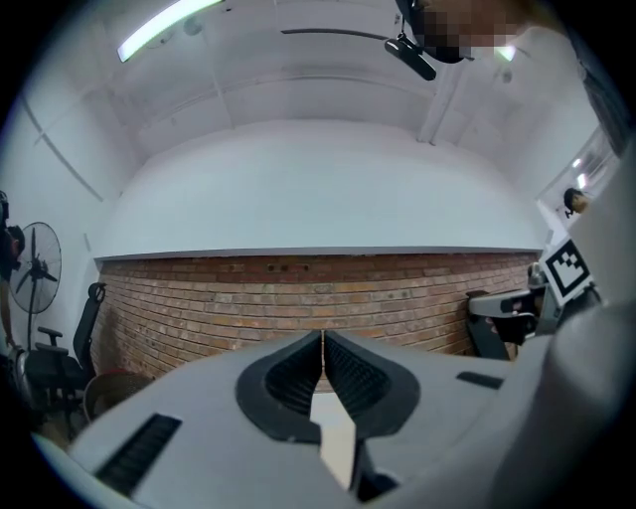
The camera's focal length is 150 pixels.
How much extra depth does pixel (290, 145) have over pixel (255, 204) (mm)? Tell me briefly.
277 mm, approximately.
I need the actual distance from pixel (278, 292) to pixel (255, 204), not the on-screen one. [mm] Tell me briefly.
About 522 mm, straight-line.
Verify: pixel (222, 157) has smaller depth from the camera than pixel (198, 302).
nope
